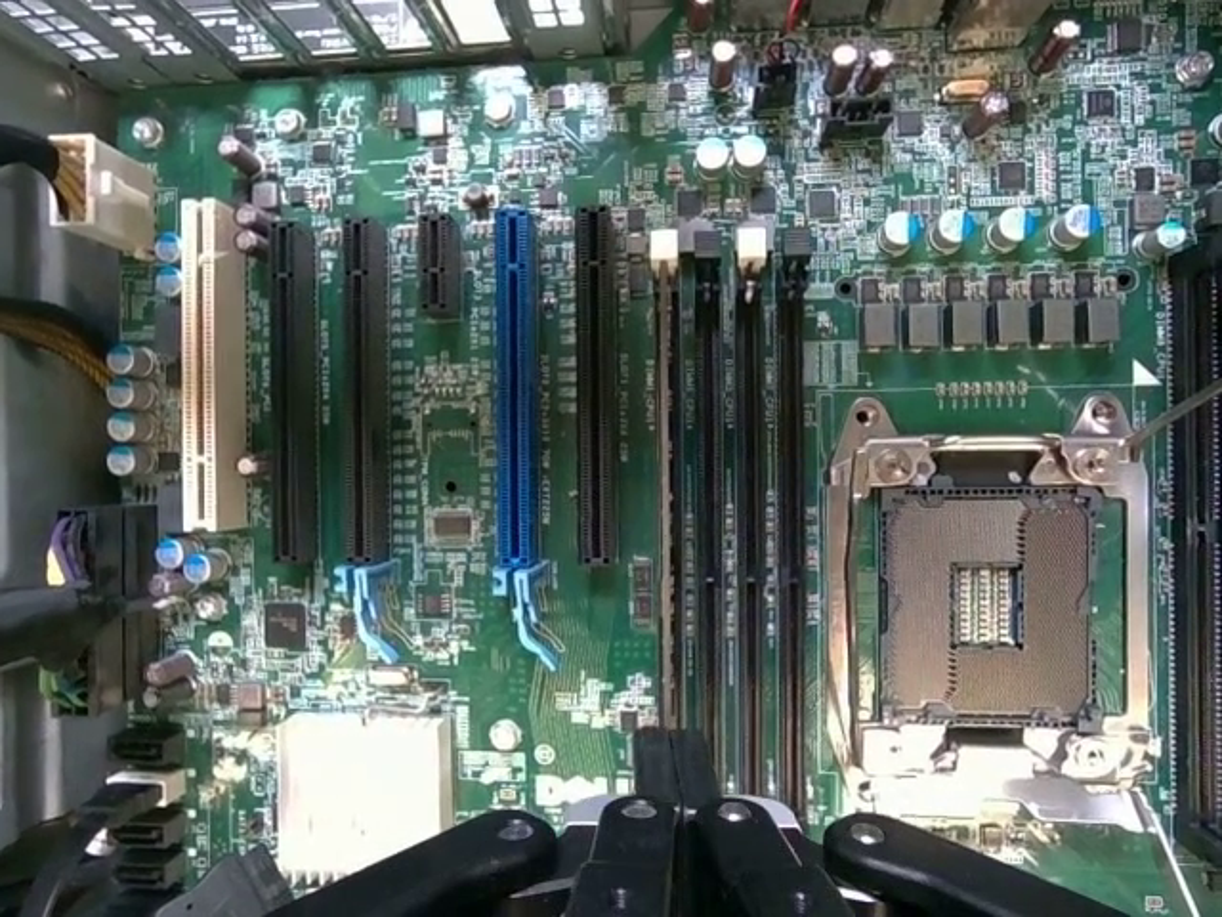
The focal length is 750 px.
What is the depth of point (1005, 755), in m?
0.181
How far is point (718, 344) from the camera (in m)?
0.191
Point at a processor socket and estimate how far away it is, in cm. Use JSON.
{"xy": [991, 595], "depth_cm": 18.6}
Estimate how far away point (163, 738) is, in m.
0.204
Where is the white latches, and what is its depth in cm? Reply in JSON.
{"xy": [663, 245], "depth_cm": 17.7}
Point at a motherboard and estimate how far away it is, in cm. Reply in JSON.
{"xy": [461, 476], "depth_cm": 20.2}
